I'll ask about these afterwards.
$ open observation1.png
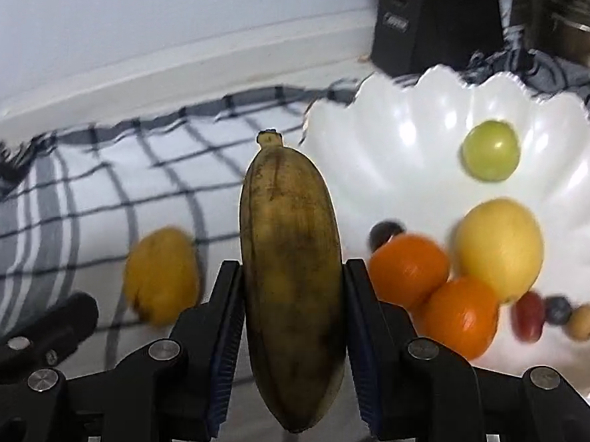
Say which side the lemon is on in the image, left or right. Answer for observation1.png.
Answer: right
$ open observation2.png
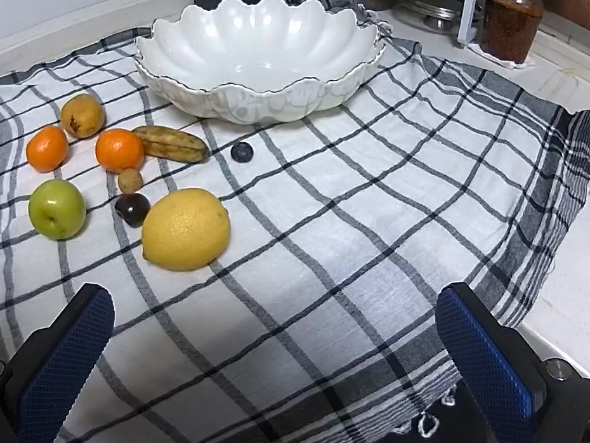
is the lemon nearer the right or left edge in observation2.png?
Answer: left
